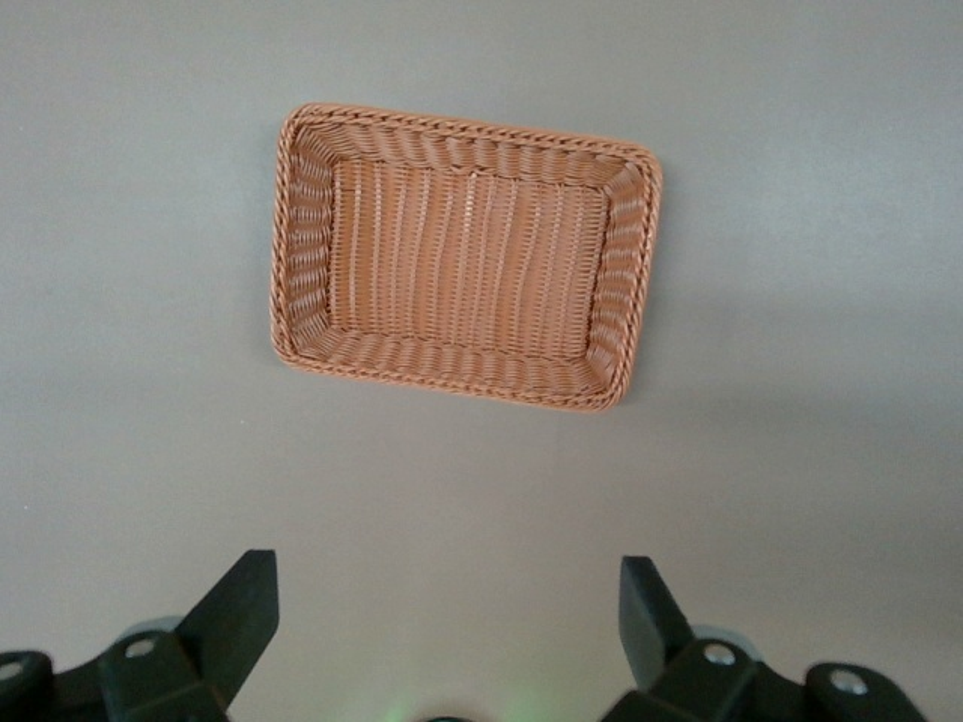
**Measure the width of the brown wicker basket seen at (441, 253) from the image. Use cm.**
23.9 centimeters

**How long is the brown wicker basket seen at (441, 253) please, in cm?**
33.7 centimeters

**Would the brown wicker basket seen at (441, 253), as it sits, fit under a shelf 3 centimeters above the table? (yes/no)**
no

